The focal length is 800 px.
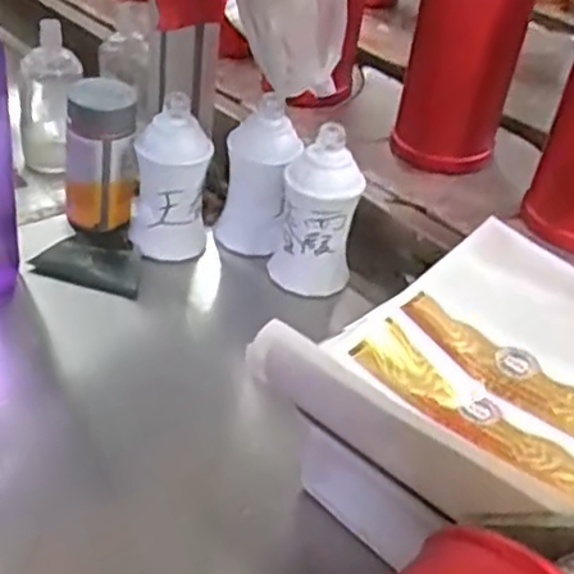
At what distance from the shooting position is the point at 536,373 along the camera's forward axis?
1.543ft

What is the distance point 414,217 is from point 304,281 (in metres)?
0.10

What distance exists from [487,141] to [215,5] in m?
0.26

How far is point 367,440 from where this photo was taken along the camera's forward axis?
35.6 centimetres

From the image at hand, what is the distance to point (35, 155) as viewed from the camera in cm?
67.9

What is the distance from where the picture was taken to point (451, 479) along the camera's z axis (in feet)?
1.13

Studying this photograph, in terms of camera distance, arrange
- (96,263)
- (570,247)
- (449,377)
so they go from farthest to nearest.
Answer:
(570,247)
(96,263)
(449,377)

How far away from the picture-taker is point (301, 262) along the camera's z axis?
580 mm

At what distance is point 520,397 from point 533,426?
0.02 meters

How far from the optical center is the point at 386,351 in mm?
443

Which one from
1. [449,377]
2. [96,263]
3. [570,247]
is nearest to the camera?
[449,377]

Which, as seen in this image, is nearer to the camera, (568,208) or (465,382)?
(465,382)

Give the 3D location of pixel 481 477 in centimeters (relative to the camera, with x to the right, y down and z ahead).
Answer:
(8.0, 8.0, 34.2)

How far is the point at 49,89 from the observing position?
643 millimetres

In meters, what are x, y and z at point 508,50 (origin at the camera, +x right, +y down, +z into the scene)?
(0.174, -0.188, 0.663)

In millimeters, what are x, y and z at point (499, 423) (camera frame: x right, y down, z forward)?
(111, 72, 434)

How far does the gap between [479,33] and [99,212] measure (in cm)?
32.3

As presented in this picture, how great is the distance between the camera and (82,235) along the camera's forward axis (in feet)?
1.95

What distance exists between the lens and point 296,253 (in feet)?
1.89

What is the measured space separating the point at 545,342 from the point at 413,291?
0.267ft

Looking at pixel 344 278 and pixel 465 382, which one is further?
pixel 344 278

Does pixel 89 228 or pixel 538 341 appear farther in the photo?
pixel 89 228

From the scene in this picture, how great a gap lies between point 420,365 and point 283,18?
8.89 inches
